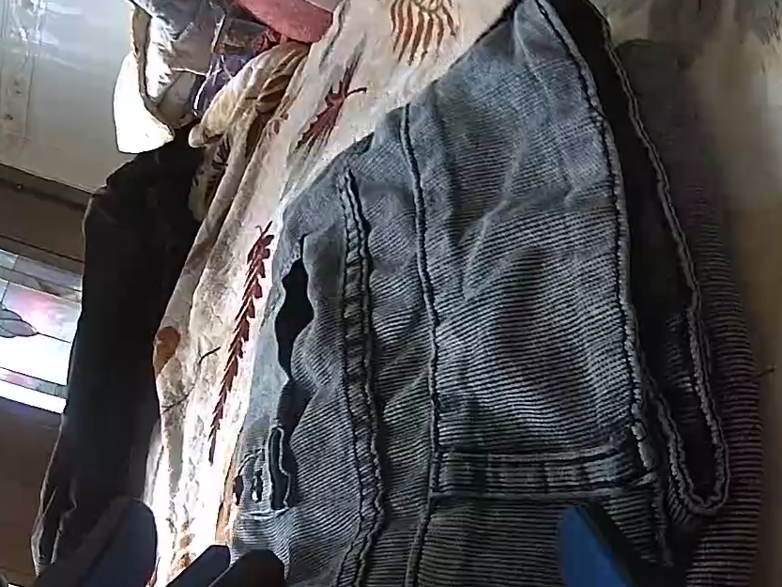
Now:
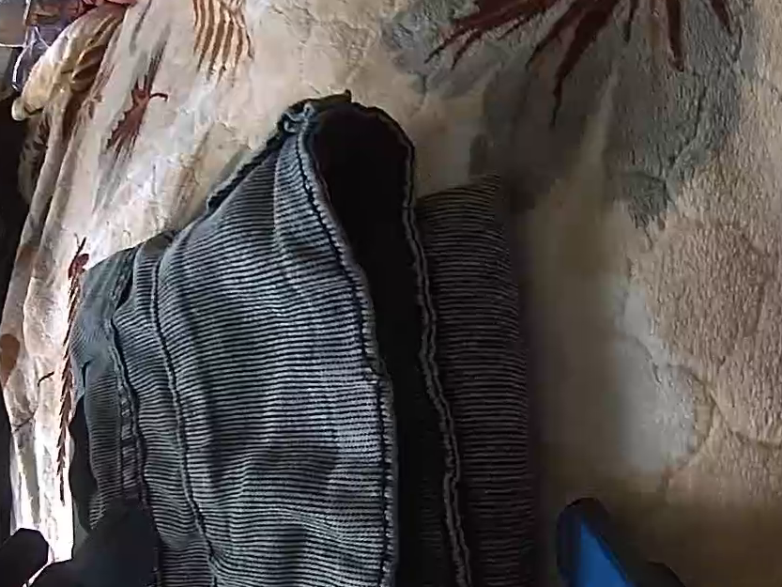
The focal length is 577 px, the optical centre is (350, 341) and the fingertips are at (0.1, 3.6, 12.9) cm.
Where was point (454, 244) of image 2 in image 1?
[642, 66]
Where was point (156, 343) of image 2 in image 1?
[402, 158]
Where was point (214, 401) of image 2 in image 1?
[457, 183]
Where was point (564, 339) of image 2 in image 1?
[728, 131]
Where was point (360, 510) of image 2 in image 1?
[595, 208]
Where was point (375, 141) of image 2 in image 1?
[583, 7]
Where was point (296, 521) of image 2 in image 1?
[533, 243]
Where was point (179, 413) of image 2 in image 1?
[420, 205]
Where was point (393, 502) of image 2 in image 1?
[621, 197]
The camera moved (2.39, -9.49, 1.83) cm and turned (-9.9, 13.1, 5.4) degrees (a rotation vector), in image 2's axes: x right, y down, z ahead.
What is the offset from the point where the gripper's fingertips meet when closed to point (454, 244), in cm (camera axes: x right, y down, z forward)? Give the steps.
Match in image 1: (642, 66)
Lens distortion: too large to triangulate
Depth by eye ≈ 12.7 cm
Right of the camera = (x − centre x) × depth ÷ focal length = (454 − 350) × 12.7 ÷ 577 = 2.3 cm
Down from the camera = (y − centre y) × depth ÷ focal length = (244 − 341) × 12.7 ÷ 577 = -2.1 cm
From the fingertips = (right, down, depth) − fingertips = (2.3, -2.1, 12.7) − (0.1, 3.6, 12.9) = (2.2, -5.7, -0.2) cm
Between the fingers? no
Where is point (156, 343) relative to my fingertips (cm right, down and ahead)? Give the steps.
Match in image 1: (402, 158)
Lens distortion: small
Without the rotation = (402, 158) rotated by (9.9, -13.1, -5.4) degrees = (244, 40)
Shift in y = 40 − 343 = -303 px
Pixels from centre = 40 − 341 = -301 px
Depth = (focal length × move down − pixels from centre × move ahead) ÷ shift = (577 × (-9.49) − (-301) × 1.83) ÷ (-303) = (-5475.73 − (-550.83)) ÷ (-303) = -4924.9 ÷ (-303) = 16.3 cm
Right of the camera ≈ -5.7 cm
Down from the camera ≈ 0.1 cm
From the fingertips = (right, down, depth) − fingertips = (-5.7, 0.1, 16.3) − (0.1, 3.6, 12.9) = (-5.8, -3.5, 3.4) cm
Between the fingers? no
